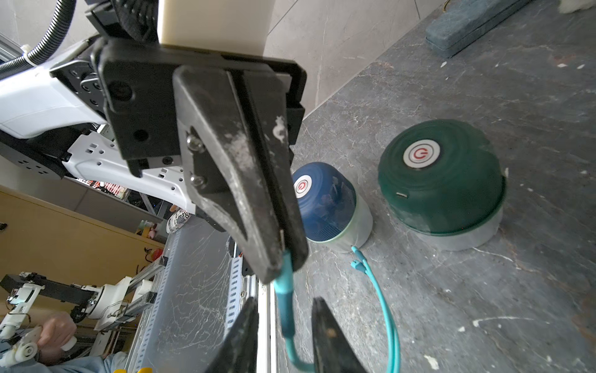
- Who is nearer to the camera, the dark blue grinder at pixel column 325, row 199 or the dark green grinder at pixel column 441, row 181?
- The dark green grinder.
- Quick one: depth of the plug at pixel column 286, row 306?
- 3.1 in.
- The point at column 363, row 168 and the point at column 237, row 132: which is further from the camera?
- The point at column 363, row 168.
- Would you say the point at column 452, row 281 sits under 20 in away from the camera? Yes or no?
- Yes.
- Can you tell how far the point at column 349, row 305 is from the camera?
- 10.4 in.
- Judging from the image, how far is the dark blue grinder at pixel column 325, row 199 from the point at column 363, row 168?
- 6.1 in.
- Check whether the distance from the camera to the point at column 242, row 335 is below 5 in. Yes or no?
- Yes.
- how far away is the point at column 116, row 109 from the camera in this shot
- 3.4 in.
